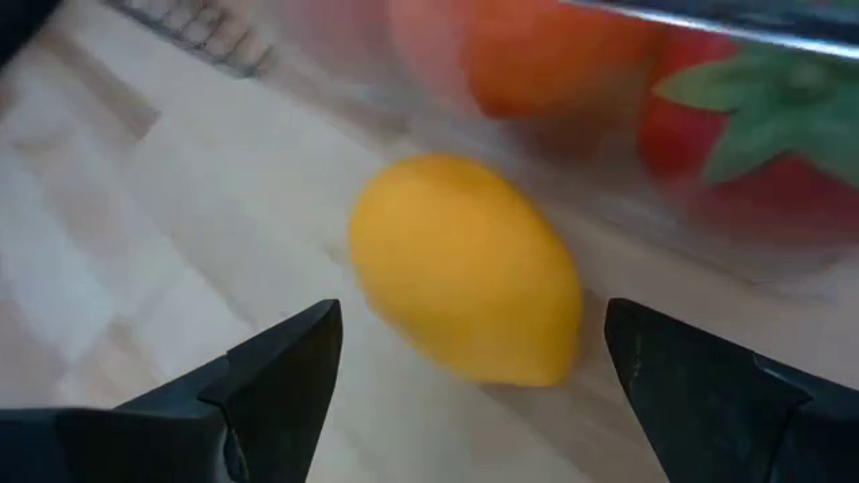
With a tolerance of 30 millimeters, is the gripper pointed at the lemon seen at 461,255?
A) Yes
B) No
A
